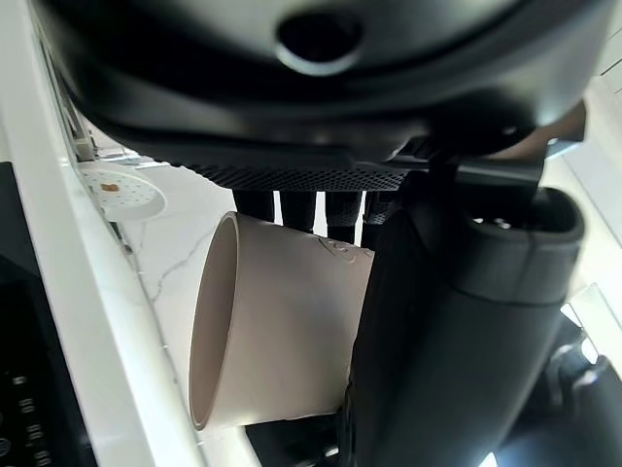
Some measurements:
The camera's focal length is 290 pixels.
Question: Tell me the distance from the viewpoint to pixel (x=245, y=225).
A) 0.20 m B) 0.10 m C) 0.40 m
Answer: B)

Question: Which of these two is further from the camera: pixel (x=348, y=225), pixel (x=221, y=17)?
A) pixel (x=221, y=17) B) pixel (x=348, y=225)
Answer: B)

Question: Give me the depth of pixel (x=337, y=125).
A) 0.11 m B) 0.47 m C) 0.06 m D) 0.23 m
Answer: C)

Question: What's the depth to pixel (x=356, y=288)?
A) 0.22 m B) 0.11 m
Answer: B)

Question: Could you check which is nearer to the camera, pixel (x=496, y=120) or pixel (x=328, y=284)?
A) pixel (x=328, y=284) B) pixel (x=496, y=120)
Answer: B)

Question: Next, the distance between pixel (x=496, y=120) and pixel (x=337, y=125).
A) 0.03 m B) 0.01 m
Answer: A)

